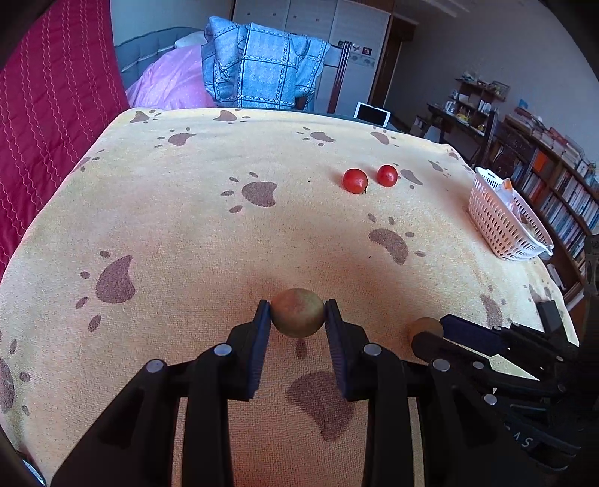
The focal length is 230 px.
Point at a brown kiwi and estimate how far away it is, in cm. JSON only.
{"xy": [296, 310], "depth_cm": 11.0}
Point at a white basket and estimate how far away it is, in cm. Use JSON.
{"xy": [493, 230], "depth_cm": 23.2}
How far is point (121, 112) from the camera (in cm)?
61.6
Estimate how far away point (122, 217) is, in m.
0.170
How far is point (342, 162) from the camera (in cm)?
30.9
